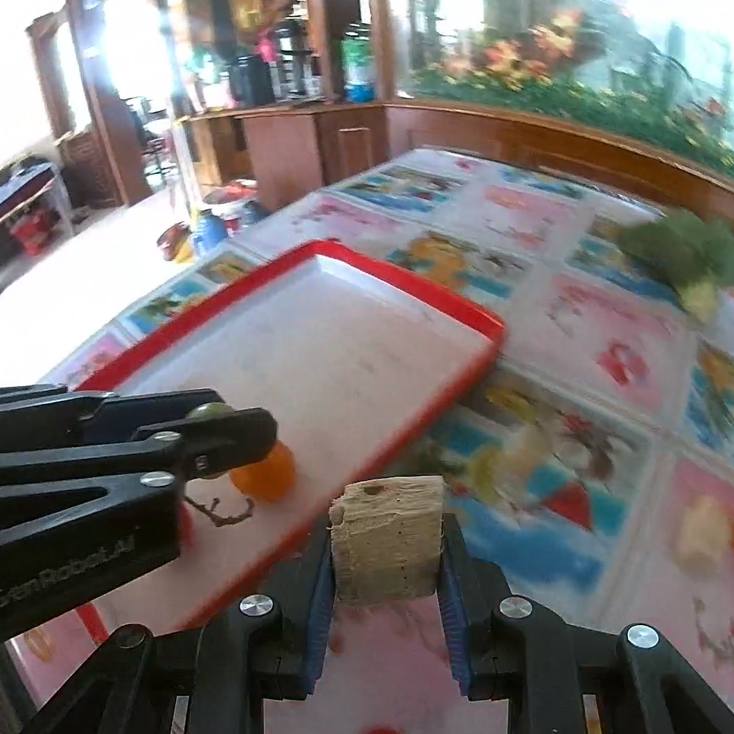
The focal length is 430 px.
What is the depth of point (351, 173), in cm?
135.0
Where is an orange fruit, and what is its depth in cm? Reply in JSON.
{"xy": [266, 479], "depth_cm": 20.2}
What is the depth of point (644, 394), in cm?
25.1
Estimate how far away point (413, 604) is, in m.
0.182
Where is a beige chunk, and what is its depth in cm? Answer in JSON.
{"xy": [385, 522], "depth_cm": 10.1}
